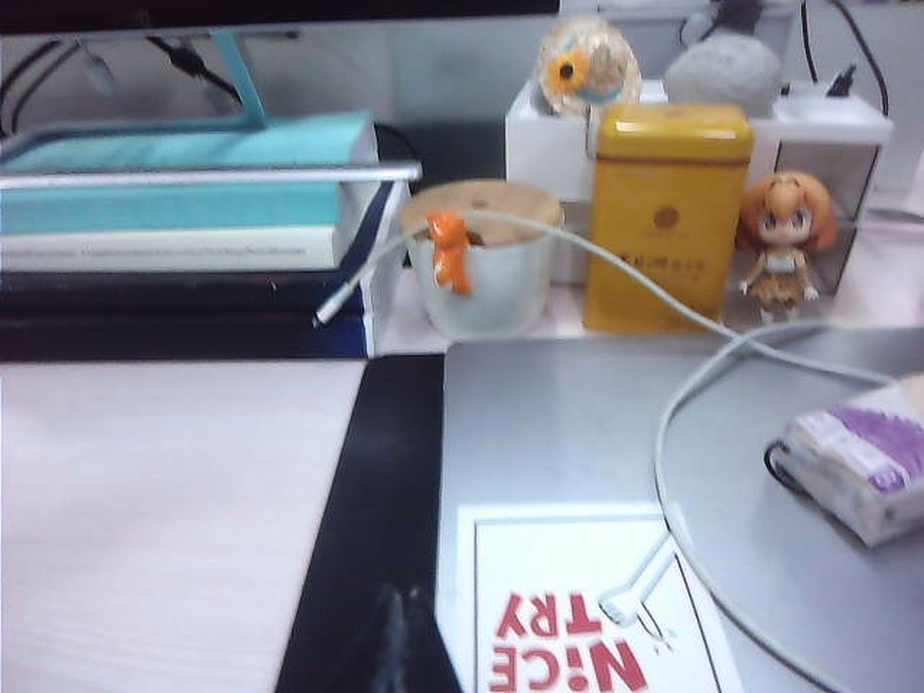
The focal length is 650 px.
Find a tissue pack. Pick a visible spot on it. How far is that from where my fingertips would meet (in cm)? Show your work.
Where the fingertips would meet: at (408, 600), depth ≈ 9.6 cm
Tissue pack: at (864, 462), depth ≈ 24.7 cm
Ahead = object depth - fingertip depth = 24.7 - 9.6 = 15.1 cm
Right of the fingertips ≈ 15.7 cm
Down from the fingertips ≈ 0.7 cm
Straight-line distance = √(ahead² + right² + down²) = √(15.1² + 15.7² + 0.7²) = 21.8 cm
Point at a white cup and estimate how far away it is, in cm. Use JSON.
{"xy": [477, 283], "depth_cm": 39.1}
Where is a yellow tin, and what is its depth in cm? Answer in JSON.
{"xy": [667, 215], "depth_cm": 38.5}
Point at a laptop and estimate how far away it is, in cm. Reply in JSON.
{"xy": [650, 433], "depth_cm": 31.3}
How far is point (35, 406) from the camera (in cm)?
38.9
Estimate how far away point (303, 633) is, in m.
0.25
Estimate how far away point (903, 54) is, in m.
0.58
